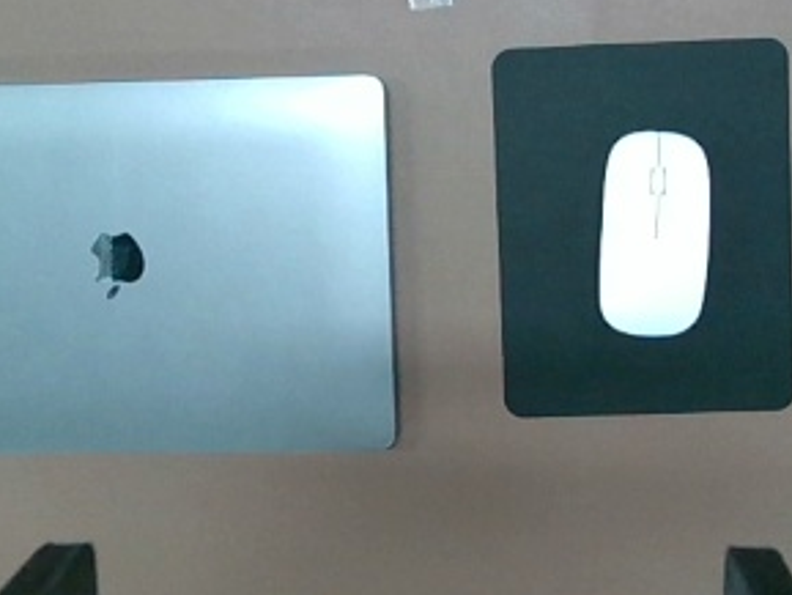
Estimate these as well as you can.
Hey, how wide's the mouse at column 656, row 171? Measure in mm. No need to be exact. Around 59 mm.
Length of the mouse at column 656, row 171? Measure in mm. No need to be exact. Around 113 mm.
